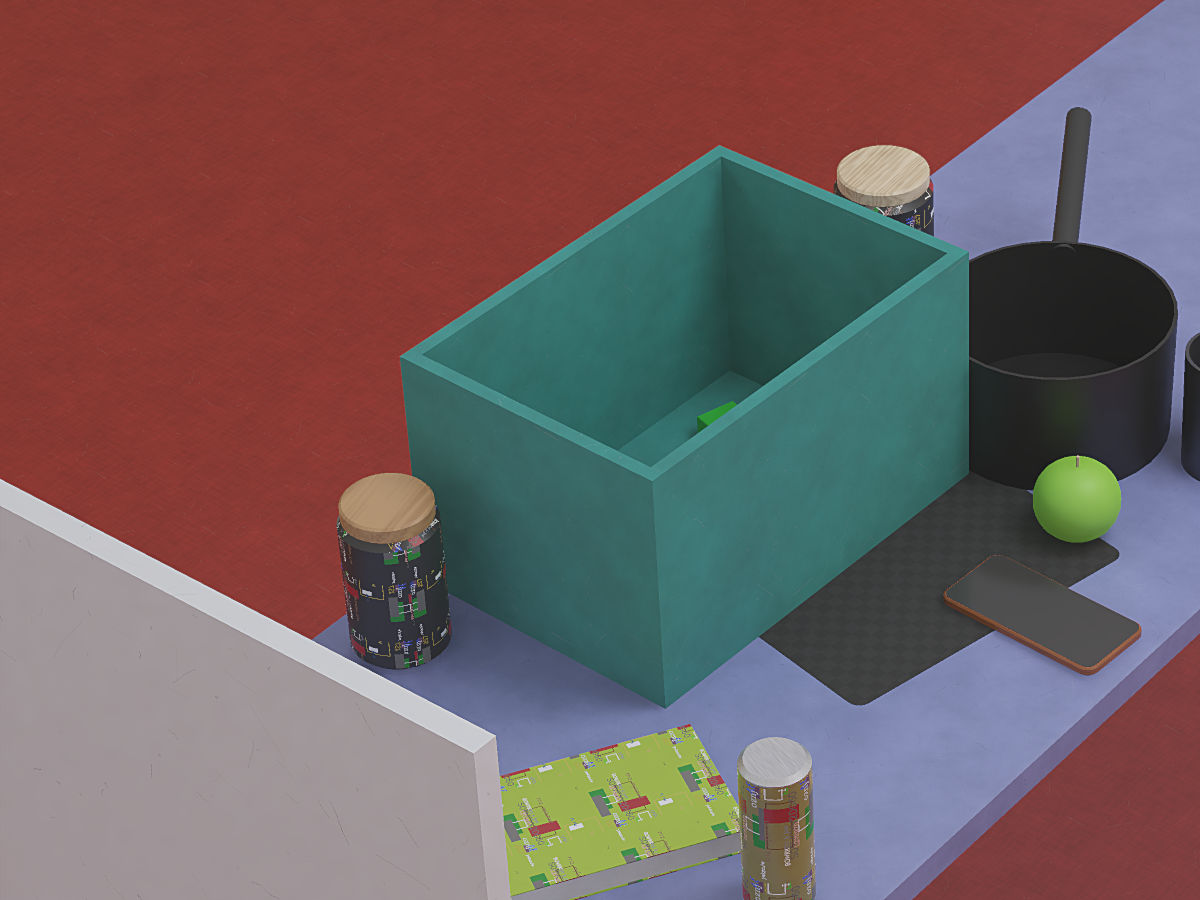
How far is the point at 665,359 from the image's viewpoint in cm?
335.5

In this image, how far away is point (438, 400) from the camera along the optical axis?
309.3 centimetres

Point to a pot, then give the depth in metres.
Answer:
(1066, 334), 3.415 metres

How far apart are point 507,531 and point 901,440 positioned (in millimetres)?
332

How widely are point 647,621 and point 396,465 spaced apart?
1802 mm

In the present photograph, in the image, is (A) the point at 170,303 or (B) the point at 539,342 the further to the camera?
(A) the point at 170,303

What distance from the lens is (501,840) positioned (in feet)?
8.054

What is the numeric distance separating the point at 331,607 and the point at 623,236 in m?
1.448

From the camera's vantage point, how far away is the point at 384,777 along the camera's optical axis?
2475 mm

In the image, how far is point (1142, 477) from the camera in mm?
3288

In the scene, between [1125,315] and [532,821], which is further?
[1125,315]

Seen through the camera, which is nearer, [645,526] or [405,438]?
[645,526]

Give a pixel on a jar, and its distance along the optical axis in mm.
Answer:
(393, 571), 3076 mm

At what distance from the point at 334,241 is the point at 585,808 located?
7.682ft

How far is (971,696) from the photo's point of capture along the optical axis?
10.100 feet

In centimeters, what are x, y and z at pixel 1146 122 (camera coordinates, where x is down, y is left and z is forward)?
(-30.4, -50.7, 372.1)

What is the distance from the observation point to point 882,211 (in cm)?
347.9

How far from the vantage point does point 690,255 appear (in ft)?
10.911

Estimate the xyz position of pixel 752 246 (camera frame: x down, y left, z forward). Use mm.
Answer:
(-169, -127, 3334)
